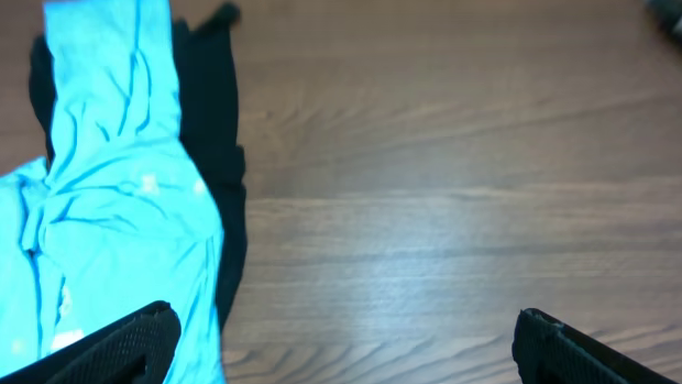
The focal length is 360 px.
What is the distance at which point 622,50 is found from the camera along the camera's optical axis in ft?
1.61

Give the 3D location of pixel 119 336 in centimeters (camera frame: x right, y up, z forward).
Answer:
(-4.5, -2.9, 7.3)

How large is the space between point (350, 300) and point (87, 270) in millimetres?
265

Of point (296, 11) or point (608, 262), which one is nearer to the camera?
point (608, 262)

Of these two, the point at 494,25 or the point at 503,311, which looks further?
the point at 494,25

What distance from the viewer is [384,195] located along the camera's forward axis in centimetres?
41.5

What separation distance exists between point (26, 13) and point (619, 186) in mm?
836

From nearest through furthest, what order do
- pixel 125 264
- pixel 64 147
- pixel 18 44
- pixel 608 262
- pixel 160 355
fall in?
pixel 160 355
pixel 125 264
pixel 608 262
pixel 64 147
pixel 18 44

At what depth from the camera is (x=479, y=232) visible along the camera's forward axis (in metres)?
0.40

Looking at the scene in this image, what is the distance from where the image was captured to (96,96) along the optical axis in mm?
442

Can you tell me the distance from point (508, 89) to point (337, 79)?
22.8 centimetres

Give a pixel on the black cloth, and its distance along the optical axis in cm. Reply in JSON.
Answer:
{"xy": [208, 118], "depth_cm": 44.5}

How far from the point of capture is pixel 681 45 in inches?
19.37

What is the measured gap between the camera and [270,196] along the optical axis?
41.6 cm

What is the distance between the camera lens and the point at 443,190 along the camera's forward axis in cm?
41.6

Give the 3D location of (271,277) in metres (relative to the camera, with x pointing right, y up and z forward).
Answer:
(-0.074, -0.092, 0.382)

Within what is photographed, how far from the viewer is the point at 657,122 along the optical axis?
448 millimetres

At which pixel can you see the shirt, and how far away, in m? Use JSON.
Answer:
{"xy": [116, 205], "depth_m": 0.379}

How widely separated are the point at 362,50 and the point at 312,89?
9.4 centimetres
